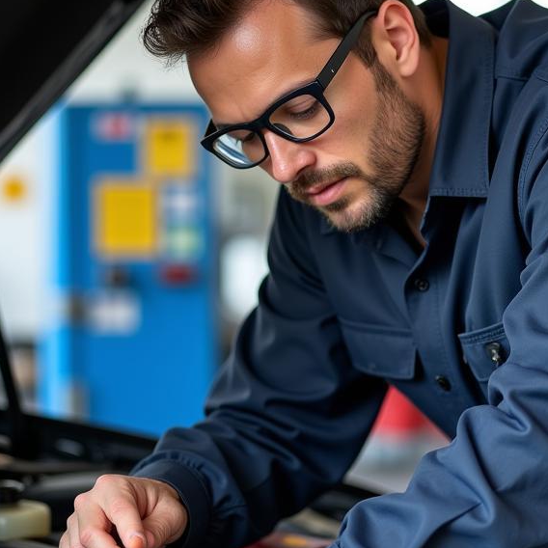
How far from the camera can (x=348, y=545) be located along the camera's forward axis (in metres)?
0.99

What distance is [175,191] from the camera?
6.27 metres

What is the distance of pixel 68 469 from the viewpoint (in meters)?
1.79

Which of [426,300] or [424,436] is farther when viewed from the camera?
[424,436]

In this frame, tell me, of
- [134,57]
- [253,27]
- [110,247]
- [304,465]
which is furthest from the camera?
[134,57]

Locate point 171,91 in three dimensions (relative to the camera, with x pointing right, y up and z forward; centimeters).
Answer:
(-90, 161, 1013)

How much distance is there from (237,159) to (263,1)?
0.21 metres

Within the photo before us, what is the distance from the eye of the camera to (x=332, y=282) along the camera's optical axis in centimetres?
157

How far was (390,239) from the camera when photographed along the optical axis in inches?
58.2

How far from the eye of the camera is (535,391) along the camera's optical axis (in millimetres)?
988

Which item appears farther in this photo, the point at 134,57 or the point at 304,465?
the point at 134,57

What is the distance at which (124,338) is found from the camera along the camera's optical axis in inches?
248

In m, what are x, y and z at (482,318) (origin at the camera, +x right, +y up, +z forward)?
(0.25, -0.05, 1.33)

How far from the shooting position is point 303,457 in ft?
5.22

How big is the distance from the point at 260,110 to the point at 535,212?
13.8 inches

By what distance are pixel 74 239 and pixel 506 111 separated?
5.08 m

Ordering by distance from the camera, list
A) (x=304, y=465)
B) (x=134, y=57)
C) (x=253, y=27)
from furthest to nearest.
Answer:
(x=134, y=57) → (x=304, y=465) → (x=253, y=27)

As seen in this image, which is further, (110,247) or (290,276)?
(110,247)

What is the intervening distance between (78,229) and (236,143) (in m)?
4.97

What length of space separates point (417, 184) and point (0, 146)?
700 mm

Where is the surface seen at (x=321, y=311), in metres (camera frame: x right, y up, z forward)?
(0.07, -0.05, 1.65)

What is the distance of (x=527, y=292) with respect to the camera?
41.7 inches

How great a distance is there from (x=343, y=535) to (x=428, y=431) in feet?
19.7
